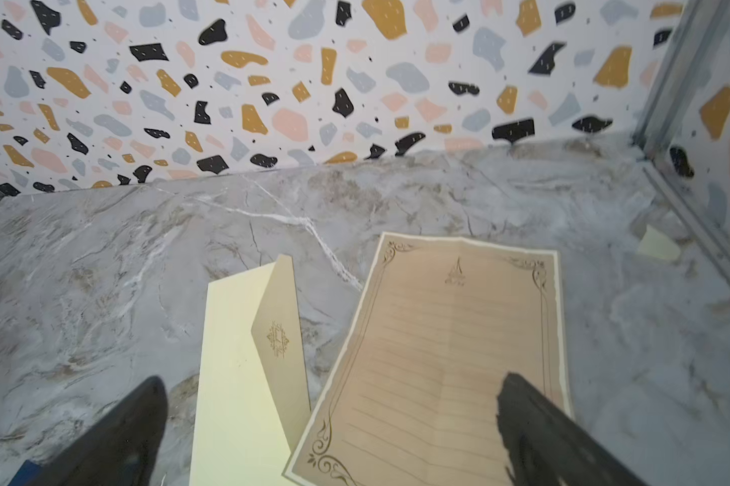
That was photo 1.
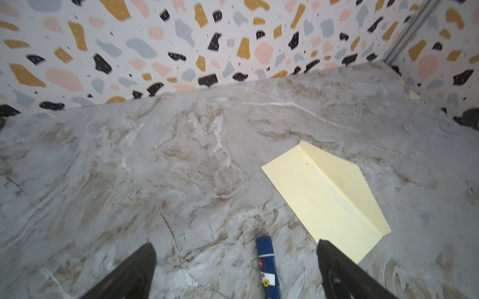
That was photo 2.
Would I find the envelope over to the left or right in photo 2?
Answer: right
